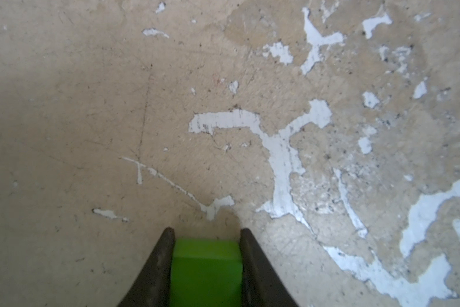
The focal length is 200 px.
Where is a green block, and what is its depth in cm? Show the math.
Pixel: (206, 270)
Endpoints: (170, 273), (241, 275)
Size in the image = sqrt((241 - 170)^2 + (275 - 273)^2) = 71 px
Actual size: about 2.6 cm
Depth = focal length * actual size / size in the image = 200 * 2.6 / 71 = 7.3 cm
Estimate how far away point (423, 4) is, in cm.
10.4
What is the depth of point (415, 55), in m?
0.103
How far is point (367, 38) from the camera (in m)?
0.103
